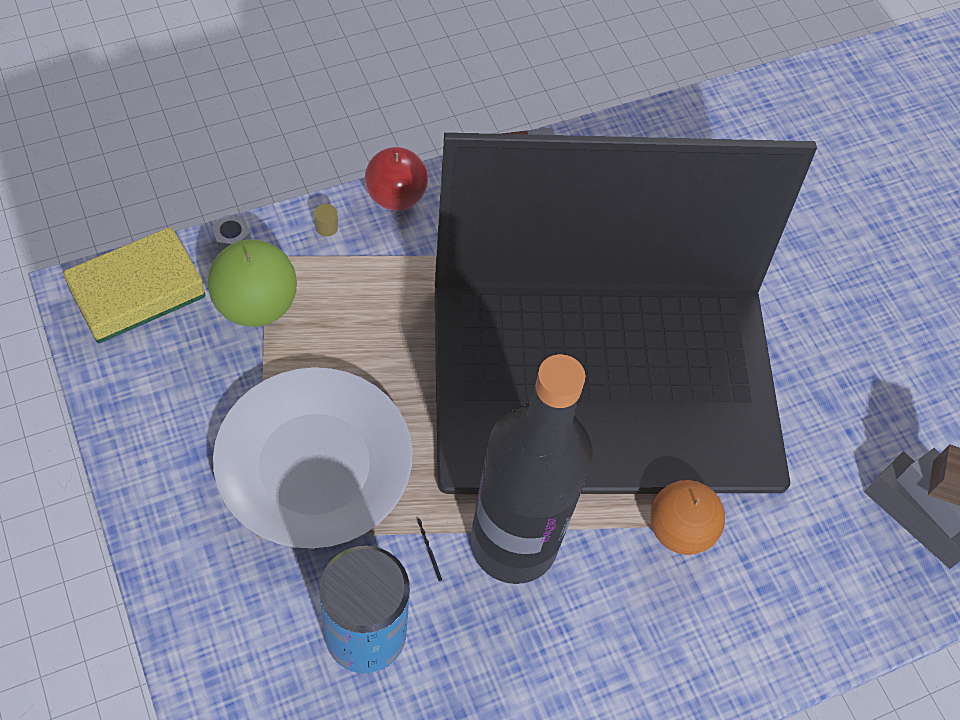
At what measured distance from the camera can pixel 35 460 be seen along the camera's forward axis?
1720 mm

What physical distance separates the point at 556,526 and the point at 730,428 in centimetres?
25.1

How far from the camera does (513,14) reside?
221.0cm

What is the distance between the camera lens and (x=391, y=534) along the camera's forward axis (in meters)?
1.027

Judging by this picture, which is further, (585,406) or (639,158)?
(585,406)

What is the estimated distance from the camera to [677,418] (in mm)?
1087

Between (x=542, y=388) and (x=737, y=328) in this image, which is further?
(x=737, y=328)

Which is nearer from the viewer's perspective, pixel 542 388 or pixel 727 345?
pixel 542 388

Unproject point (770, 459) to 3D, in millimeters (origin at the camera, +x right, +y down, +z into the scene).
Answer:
(259, 89, 1074)

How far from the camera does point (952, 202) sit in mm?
1250

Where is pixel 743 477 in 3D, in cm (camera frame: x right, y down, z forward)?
(23.2, 10.4, 106.3)

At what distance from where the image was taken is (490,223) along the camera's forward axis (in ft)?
3.498

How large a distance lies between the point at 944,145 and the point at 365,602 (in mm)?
818

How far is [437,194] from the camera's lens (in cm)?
120.5

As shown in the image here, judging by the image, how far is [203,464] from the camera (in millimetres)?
1046

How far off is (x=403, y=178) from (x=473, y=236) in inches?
4.46

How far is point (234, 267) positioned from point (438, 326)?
0.192 metres
